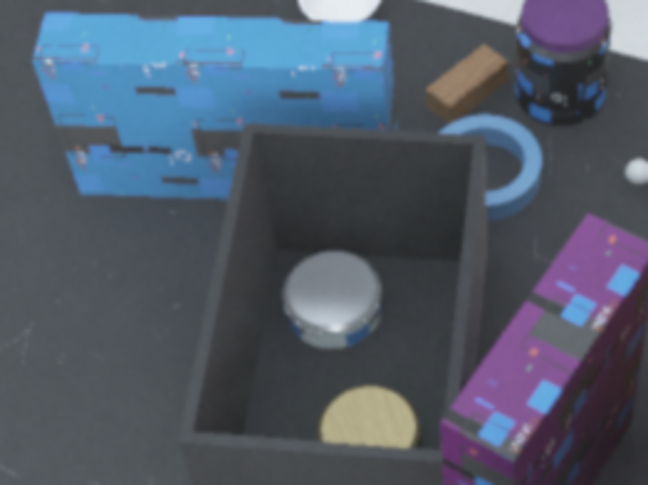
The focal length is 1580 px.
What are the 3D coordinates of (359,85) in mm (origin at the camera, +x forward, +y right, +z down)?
(1335, 30, -131)

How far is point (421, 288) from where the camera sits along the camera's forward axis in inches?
55.31

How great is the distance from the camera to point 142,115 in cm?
140.0

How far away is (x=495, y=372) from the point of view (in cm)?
105.4

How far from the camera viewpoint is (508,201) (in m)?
1.427

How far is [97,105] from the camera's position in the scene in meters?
1.396

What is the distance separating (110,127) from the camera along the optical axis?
1419 mm

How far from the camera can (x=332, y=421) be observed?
1.293m

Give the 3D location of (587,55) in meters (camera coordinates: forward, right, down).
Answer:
(1.422, 0.236, -0.167)

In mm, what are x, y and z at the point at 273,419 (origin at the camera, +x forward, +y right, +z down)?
(1340, -43, 150)

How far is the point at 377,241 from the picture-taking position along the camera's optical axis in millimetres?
1410

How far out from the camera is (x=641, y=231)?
4.668ft
